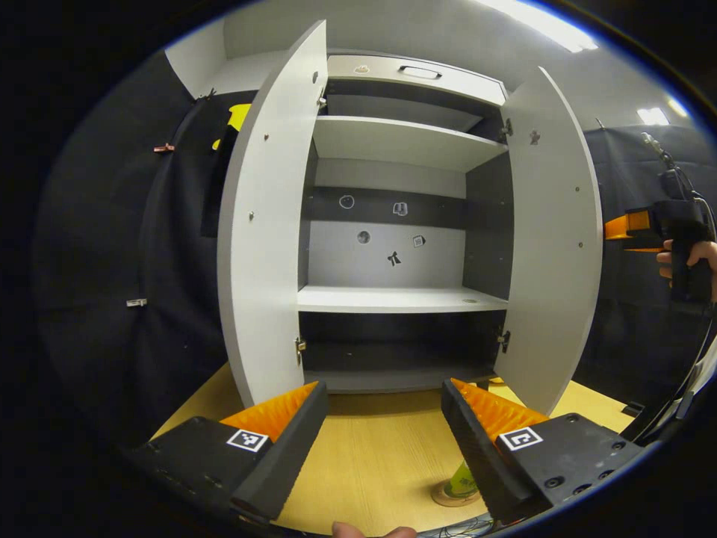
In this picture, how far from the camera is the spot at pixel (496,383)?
58.3 cm
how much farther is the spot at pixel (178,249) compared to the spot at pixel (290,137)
46.8 cm
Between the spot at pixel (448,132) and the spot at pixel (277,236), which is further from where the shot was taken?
the spot at pixel (448,132)
